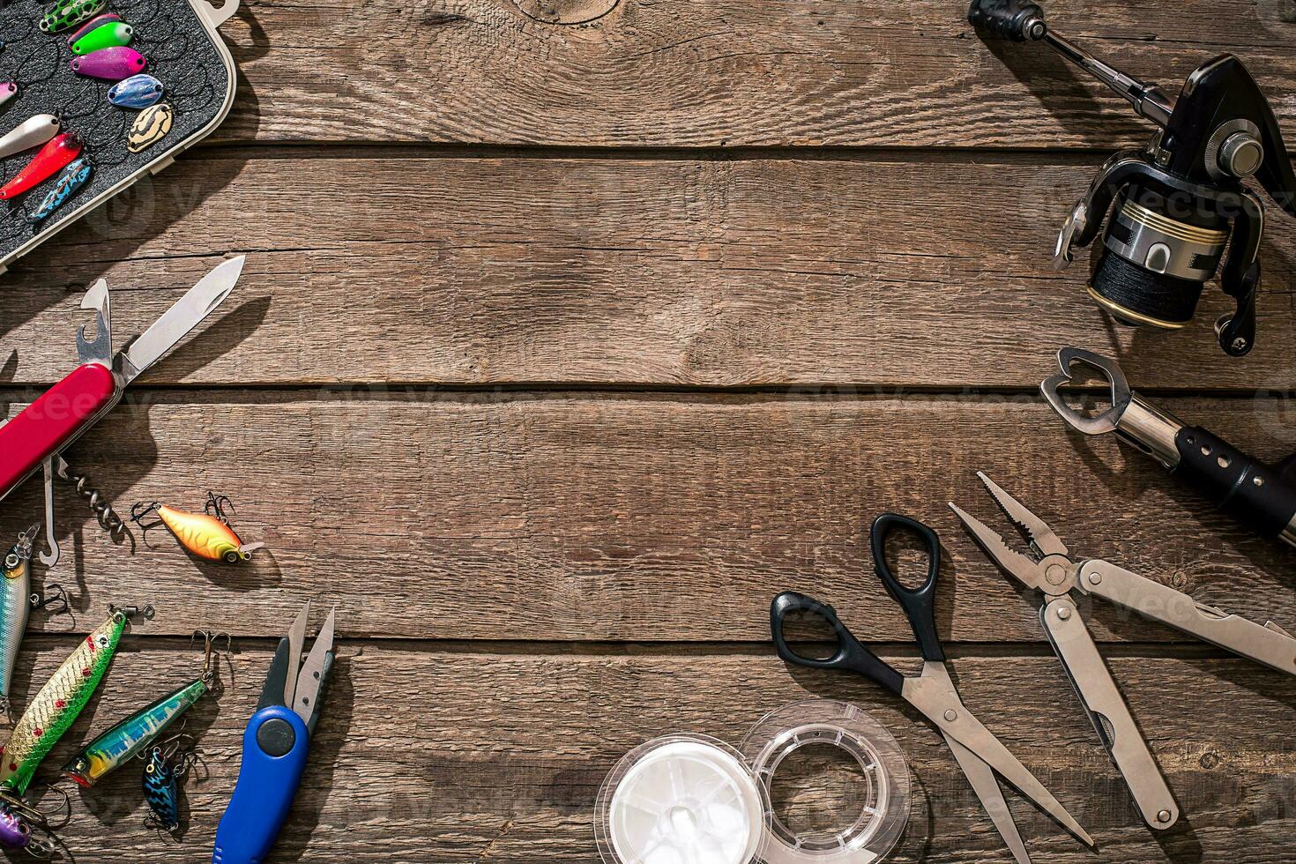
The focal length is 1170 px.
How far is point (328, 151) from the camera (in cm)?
46.2
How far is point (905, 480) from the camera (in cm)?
45.5
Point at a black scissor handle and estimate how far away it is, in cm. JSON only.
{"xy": [907, 596], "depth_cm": 44.5}
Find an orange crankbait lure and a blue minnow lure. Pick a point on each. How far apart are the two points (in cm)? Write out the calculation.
Orange crankbait lure: at (200, 529), depth: about 44.2 cm
Blue minnow lure: at (163, 788), depth: about 43.5 cm
Gap across the image: about 9.6 cm
Depth gap = 44.2 - 43.5 = 0.7 cm
Straight-line distance = sqrt(gap across the image^2 + depth gap^2) = sqrt(9.6^2 + 0.7^2) = 9.6 cm
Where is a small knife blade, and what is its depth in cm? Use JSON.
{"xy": [182, 317], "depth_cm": 45.0}
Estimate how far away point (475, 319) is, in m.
0.46
